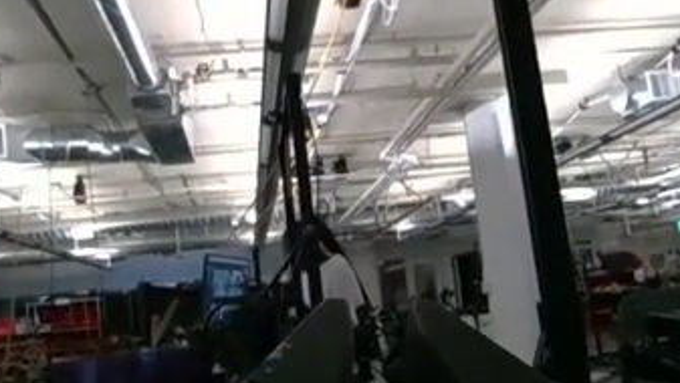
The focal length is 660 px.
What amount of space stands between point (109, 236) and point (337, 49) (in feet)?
8.66

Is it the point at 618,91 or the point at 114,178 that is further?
the point at 114,178

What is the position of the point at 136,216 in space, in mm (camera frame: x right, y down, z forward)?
(-1722, 216, 5485)

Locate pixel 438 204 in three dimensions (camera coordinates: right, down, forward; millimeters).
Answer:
(826, 115, 5518)

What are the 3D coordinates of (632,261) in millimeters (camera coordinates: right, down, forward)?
(2288, 548, 5120)

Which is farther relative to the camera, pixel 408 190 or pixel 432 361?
pixel 408 190

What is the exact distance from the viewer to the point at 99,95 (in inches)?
175.70

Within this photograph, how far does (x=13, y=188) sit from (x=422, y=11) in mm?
3573

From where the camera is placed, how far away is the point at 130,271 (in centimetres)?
537.5

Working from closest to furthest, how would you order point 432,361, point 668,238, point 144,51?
1. point 432,361
2. point 144,51
3. point 668,238

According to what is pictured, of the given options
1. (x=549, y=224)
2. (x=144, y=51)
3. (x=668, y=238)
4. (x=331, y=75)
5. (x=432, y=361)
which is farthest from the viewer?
(x=668, y=238)

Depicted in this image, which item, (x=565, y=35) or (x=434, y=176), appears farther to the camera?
(x=434, y=176)

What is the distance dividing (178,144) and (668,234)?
12.719 ft

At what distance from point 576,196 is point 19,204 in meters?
4.54

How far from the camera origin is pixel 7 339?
16.396 feet

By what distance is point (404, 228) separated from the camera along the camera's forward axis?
17.909 feet

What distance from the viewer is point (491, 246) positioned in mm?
4830

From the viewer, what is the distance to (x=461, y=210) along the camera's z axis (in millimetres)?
5496

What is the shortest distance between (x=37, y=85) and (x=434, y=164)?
309.7cm

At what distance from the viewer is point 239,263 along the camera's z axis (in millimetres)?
3601

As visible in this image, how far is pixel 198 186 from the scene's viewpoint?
216.17 inches

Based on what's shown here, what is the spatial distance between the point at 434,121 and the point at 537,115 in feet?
14.82

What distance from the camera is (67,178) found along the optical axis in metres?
5.33
